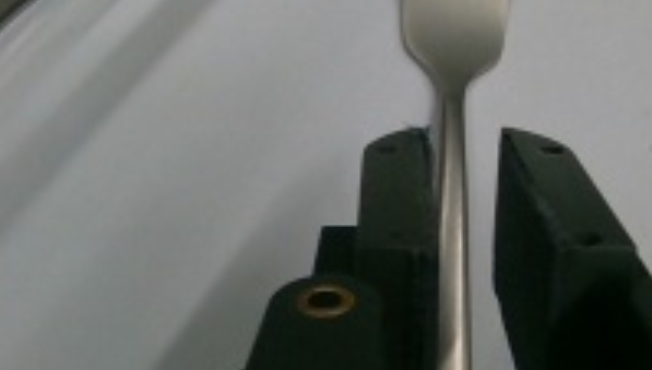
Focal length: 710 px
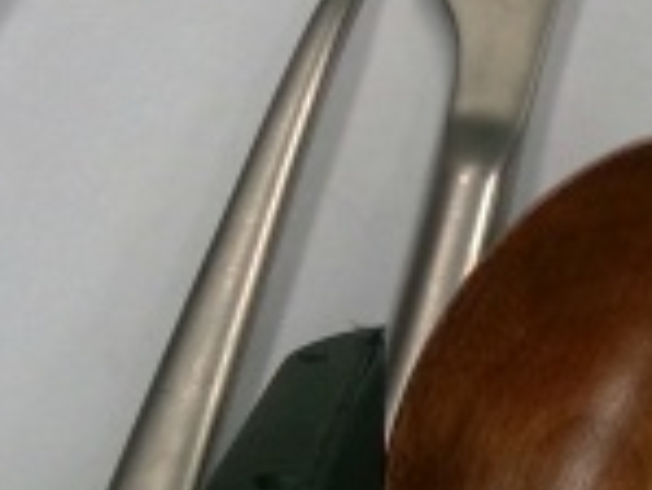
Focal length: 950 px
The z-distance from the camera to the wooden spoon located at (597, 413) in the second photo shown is 8.9 cm.
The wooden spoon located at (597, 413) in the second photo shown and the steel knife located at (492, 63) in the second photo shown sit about 6.6 cm from each other.
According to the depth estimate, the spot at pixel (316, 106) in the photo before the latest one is 15.0 cm from the camera.
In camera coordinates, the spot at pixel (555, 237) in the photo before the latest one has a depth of 7.4 cm.
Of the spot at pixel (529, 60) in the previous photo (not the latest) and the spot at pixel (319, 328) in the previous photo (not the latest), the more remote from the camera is the spot at pixel (529, 60) in the previous photo (not the latest).
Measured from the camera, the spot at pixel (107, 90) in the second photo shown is 15.8 cm away.
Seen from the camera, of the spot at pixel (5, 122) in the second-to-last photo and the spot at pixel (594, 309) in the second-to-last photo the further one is the spot at pixel (5, 122) in the second-to-last photo.
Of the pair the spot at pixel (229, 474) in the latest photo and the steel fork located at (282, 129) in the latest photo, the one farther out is the steel fork located at (282, 129) in the latest photo.
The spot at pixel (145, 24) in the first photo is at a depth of 15.7 cm.
